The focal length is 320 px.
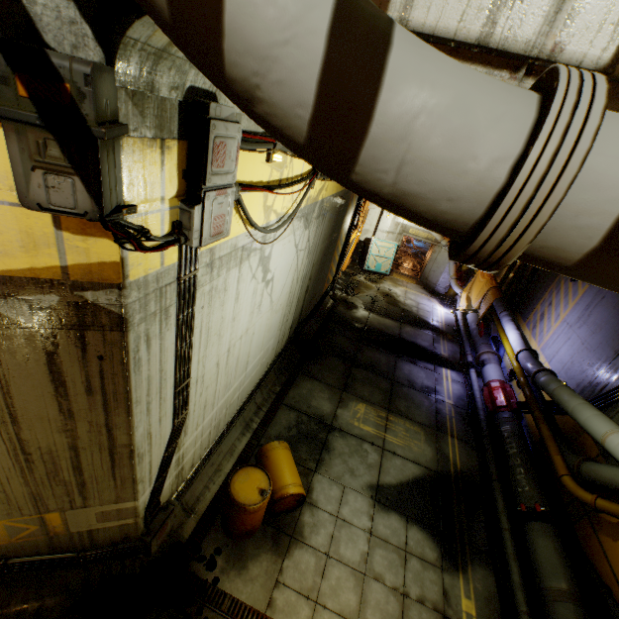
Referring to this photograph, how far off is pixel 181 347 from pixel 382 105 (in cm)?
351

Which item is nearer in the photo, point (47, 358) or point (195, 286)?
point (47, 358)

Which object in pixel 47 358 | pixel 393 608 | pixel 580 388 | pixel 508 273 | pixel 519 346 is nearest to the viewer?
pixel 47 358

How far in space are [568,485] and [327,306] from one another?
9.79 metres

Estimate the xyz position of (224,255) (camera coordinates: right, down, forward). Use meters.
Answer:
(-1.08, -0.69, 4.01)

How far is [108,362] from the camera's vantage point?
2.96 meters

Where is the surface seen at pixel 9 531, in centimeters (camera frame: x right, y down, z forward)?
(-369, 273, 386)

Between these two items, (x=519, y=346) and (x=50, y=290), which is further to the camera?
(x=519, y=346)

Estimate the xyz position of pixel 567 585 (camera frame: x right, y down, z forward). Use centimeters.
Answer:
(478, 513, 588)

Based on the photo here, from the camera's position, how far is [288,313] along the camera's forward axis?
8653 mm

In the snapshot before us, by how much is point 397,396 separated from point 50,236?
10.0 m

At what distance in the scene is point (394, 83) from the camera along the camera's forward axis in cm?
91

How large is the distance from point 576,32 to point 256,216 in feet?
12.3

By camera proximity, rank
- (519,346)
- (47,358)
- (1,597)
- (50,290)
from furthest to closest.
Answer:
(519,346)
(1,597)
(47,358)
(50,290)

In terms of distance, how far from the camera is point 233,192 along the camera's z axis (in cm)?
329

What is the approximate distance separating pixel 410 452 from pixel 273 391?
4.11 metres

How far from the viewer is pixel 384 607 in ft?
18.3

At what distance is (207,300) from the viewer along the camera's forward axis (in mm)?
4025

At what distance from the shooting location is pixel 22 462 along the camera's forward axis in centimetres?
332

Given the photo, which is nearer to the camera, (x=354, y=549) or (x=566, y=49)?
(x=566, y=49)

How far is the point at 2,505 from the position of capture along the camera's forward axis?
11.8ft

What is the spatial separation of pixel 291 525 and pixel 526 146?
288 inches

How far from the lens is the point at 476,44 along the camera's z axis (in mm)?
1265
